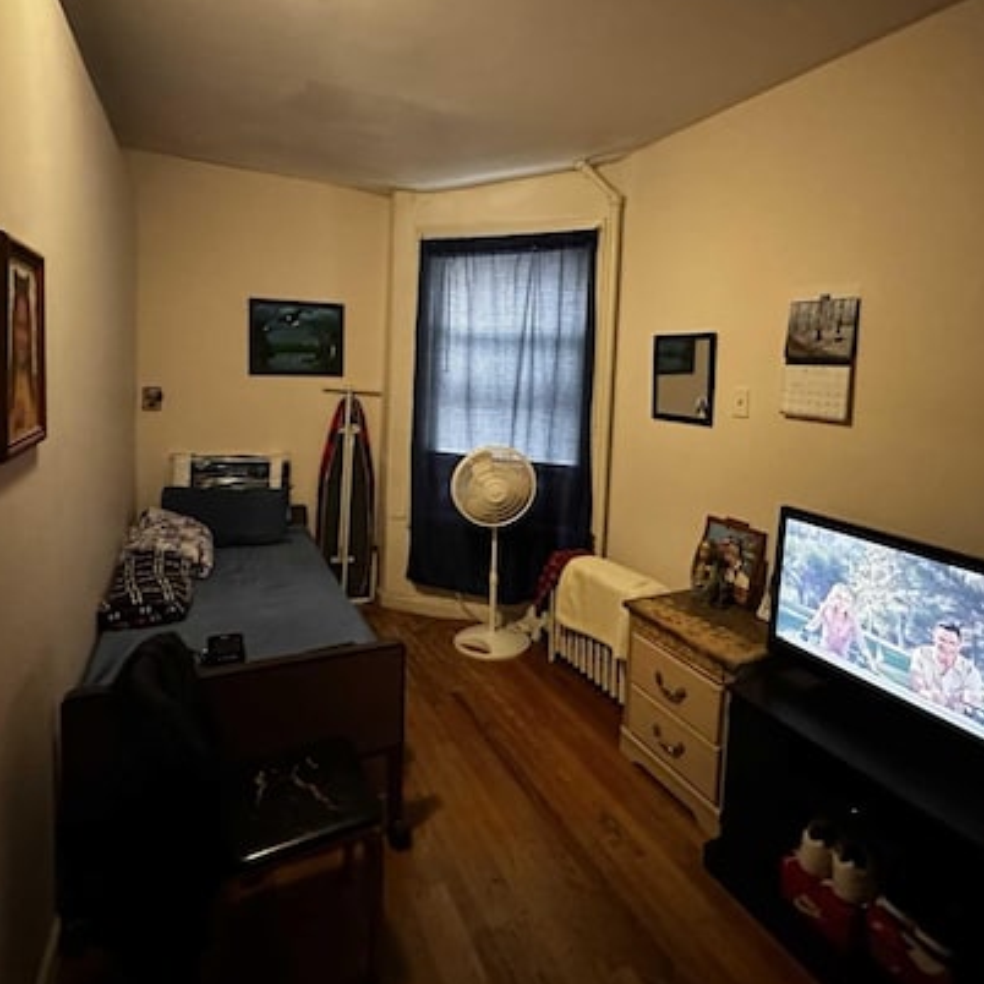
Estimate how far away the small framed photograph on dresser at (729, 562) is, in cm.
244.7
